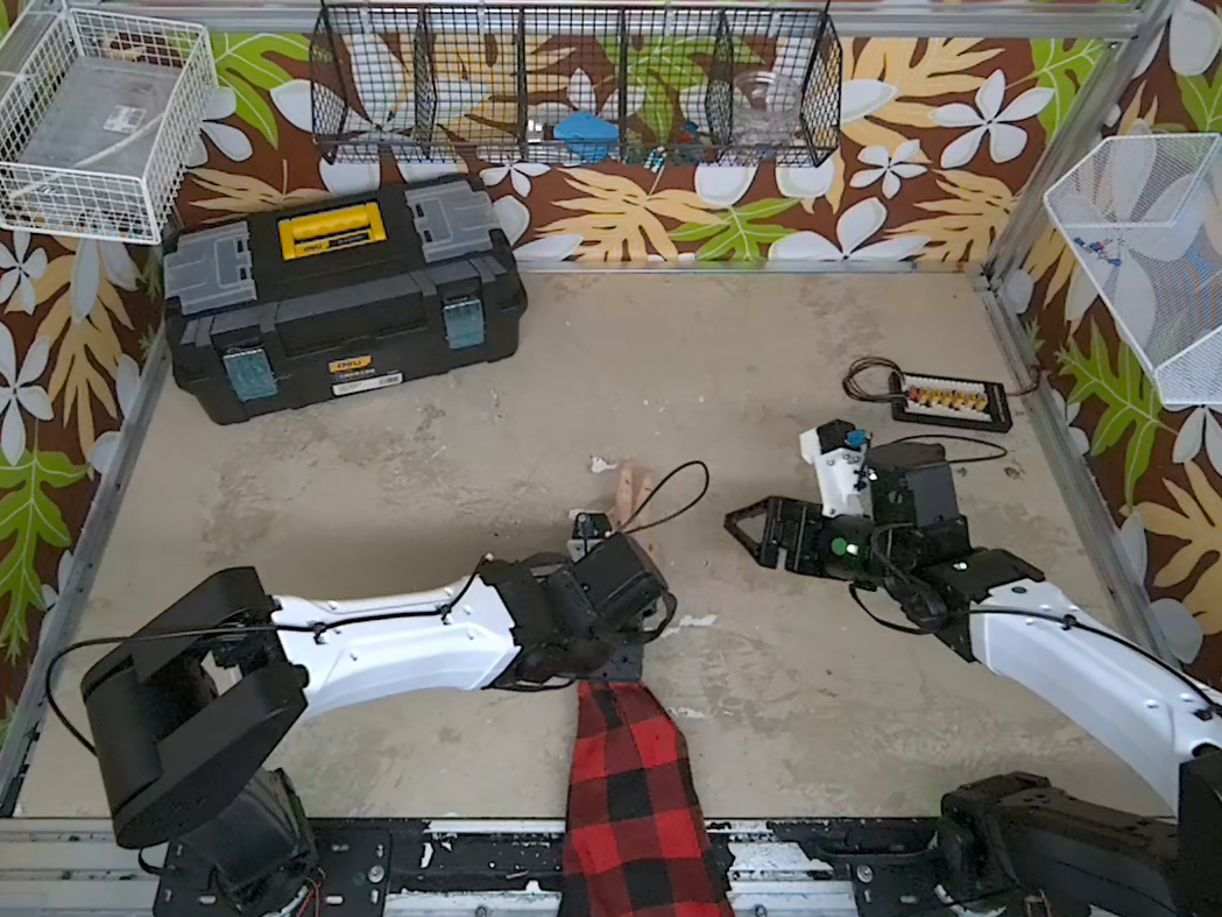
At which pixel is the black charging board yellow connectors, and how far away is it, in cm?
(930, 399), 106.6 cm
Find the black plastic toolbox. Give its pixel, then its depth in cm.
(343, 296), 97.0 cm
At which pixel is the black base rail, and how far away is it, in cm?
(225, 872), 61.1 cm
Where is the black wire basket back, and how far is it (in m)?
(485, 65), 0.999 m
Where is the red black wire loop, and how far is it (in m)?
(896, 392), 1.082 m
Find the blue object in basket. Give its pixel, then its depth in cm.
(591, 139), 95.4 cm
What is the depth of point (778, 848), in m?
0.78
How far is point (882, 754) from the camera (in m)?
0.83
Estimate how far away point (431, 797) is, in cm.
80.4
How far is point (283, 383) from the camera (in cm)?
100.7
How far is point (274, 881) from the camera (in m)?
0.65
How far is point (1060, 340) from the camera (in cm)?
112.9
